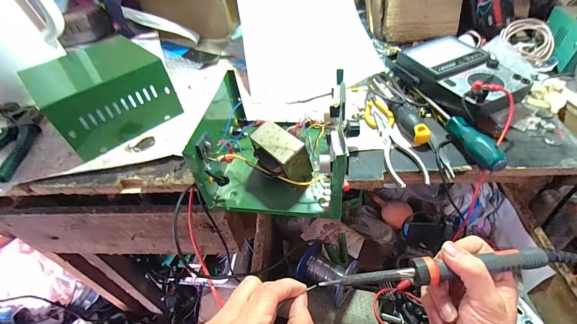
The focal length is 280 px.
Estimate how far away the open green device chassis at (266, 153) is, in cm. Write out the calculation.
Edge pixels: (182, 154), (349, 154)
Physical size across the view ≈ 21.5 cm
Apparent size = 349 − 182 = 167 px
Distance = focal length × physical size / apparent size = 280 × 21.5 / 167 = 36.0 cm
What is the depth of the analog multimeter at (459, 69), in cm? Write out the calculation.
Edge pixels: (413, 46), (507, 107)
Physical size across the view ≈ 17.7 cm
Apparent size = √((507 − 413)² + (107 − 46)²) = 112 px
Distance = focal length × physical size / apparent size = 280 × 17.7 / 112 = 44.2 cm
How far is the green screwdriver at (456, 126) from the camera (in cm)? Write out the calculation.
Edge pixels: (417, 91), (504, 154)
Physical size across the view ≈ 15.1 cm
Apparent size = √((504 − 417)² + (154 − 91)²) = 107 px
Distance = focal length × physical size / apparent size = 280 × 15.1 / 107 = 39.5 cm
